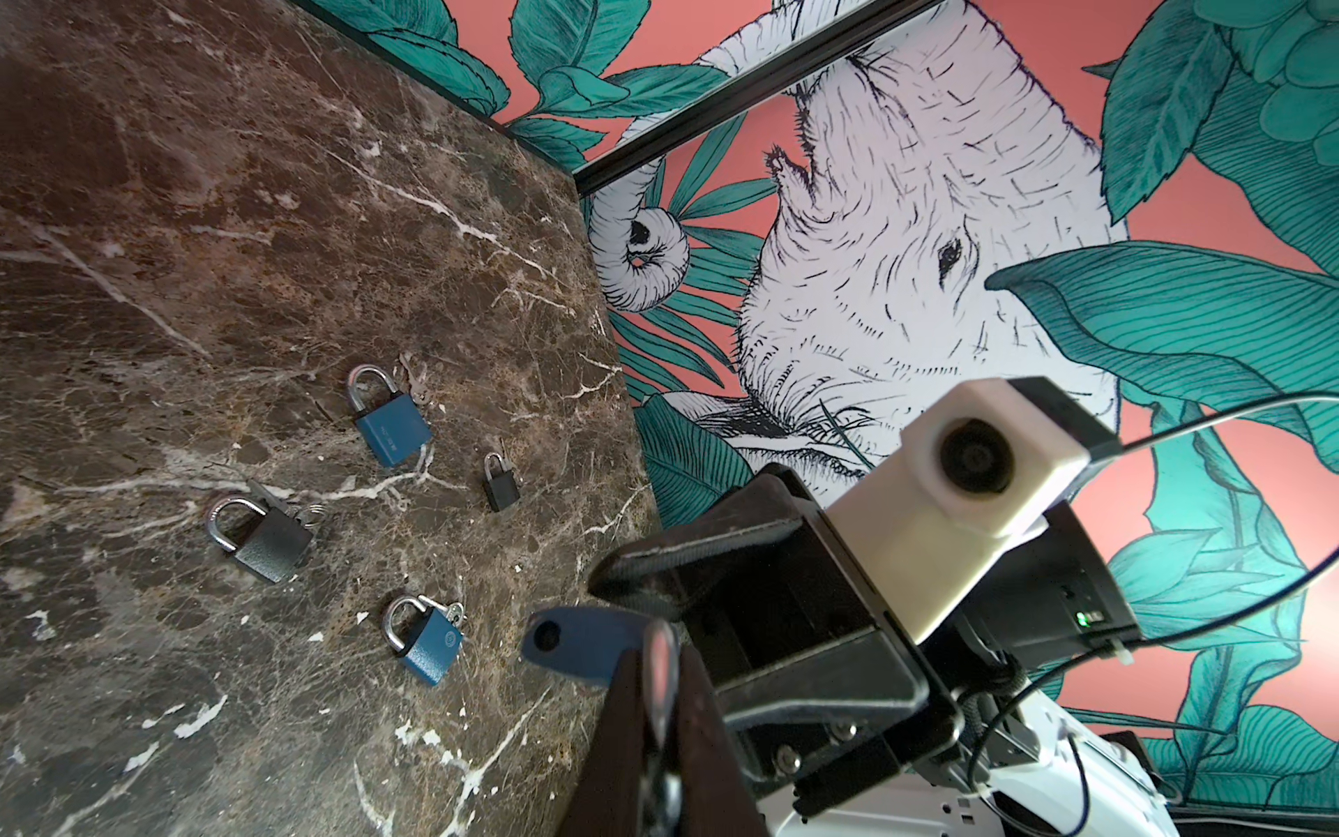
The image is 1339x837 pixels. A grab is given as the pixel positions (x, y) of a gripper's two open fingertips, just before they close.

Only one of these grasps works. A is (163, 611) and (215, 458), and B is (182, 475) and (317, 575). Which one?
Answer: B

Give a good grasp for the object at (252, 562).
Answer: [[197, 605], [300, 471]]

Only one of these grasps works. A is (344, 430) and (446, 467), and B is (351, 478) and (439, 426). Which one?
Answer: B

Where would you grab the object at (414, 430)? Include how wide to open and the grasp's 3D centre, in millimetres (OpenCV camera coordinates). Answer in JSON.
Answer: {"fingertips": [[353, 357], [416, 456]], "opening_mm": 83, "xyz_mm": [-207, 4, 362]}

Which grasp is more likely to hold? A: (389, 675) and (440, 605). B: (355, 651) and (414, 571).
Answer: A

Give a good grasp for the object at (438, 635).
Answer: [[386, 678], [438, 597]]

